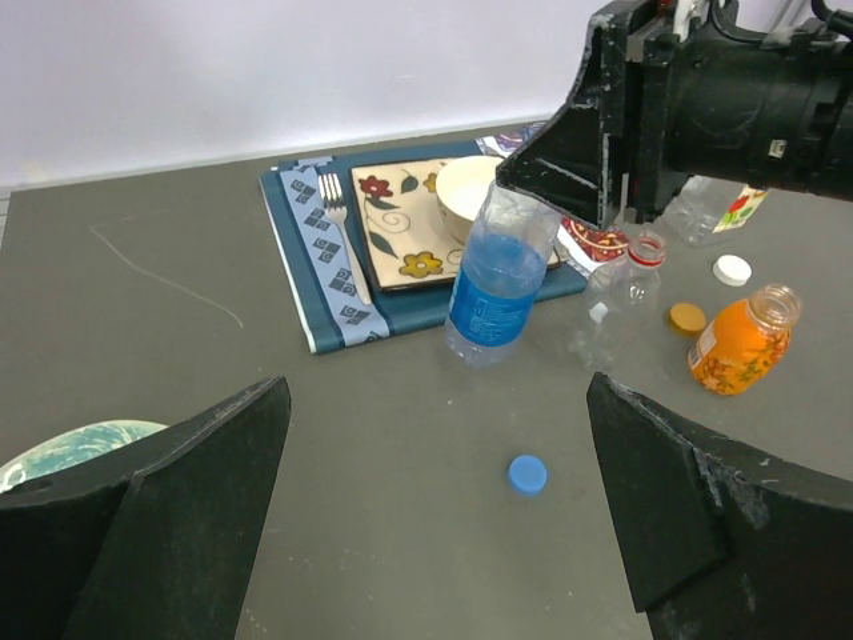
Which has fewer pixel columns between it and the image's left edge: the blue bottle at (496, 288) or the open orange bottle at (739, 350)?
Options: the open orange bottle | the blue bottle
the blue bottle

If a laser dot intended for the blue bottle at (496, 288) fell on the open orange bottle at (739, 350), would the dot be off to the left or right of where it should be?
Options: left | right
right

